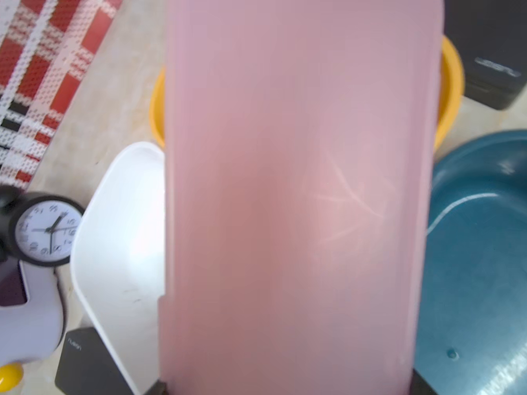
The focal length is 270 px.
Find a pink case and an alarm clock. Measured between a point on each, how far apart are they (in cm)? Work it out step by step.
Pink case: pixel (301, 87), depth ≈ 6.7 cm
Alarm clock: pixel (37, 220), depth ≈ 31.6 cm
Offset across the image ≈ 30.2 cm
Depth offset = 31.6 - 6.7 = 24.9 cm
Straight-line distance = sqrt(offset across the image^2 + depth offset^2) = sqrt(30.2^2 + 24.9^2) = 39.1 cm
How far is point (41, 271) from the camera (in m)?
0.37
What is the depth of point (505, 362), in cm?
17.9
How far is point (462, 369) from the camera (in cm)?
18.7
